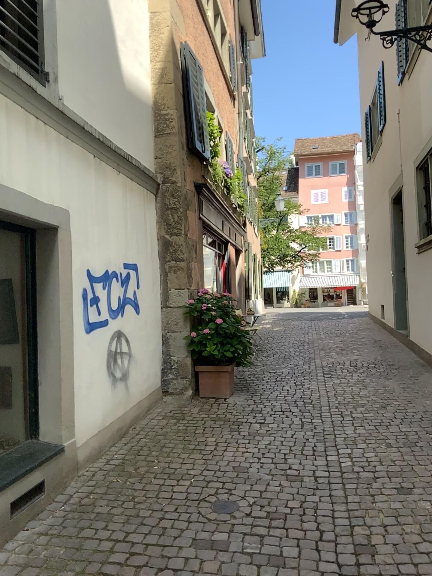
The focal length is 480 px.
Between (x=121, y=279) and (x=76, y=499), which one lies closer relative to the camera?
(x=76, y=499)

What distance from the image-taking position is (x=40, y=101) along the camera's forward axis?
3312 millimetres

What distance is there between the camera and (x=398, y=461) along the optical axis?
3.75m

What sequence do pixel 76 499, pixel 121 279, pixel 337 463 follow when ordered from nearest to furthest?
pixel 76 499, pixel 337 463, pixel 121 279

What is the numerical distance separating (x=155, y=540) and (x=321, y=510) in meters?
1.08

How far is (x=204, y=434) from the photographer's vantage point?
456 centimetres

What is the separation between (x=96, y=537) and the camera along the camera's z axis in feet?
9.22

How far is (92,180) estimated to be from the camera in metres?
4.14

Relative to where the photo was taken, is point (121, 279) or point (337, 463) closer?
point (337, 463)

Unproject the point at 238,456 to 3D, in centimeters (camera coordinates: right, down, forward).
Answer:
(18, 142, 399)

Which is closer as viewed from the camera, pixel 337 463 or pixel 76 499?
pixel 76 499

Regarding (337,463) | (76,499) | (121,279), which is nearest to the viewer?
(76,499)

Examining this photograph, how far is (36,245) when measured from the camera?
3570 millimetres

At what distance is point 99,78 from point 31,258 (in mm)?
1970

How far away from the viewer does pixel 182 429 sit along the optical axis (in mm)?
4695

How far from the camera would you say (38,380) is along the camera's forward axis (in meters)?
3.57

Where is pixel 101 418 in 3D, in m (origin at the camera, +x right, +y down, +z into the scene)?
(-0.99, 1.14, 4.12)

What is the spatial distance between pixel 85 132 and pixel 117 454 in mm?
2733

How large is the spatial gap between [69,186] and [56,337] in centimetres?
116

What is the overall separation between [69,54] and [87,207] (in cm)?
122

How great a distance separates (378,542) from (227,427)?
2.21 metres

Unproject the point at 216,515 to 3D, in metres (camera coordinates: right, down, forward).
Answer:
(-0.01, 1.45, 3.04)

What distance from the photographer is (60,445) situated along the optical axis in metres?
3.48
